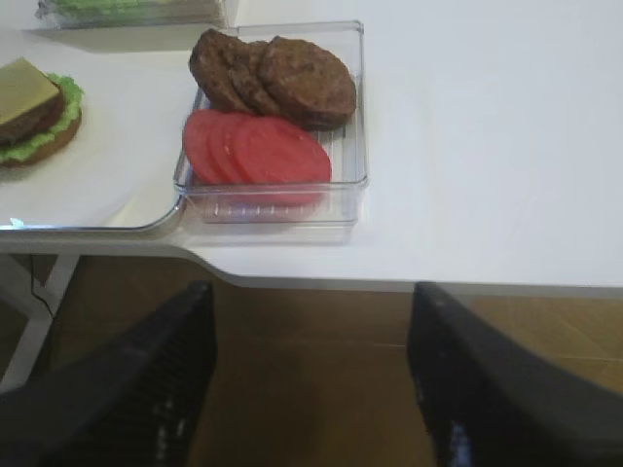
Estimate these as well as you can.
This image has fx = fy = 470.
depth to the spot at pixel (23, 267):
106.8 cm.
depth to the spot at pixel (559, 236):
33.8 cm.
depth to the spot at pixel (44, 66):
48.9 cm.
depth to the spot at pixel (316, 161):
37.6 cm.
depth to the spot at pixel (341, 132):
40.9 cm.
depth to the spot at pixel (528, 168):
37.6 cm.
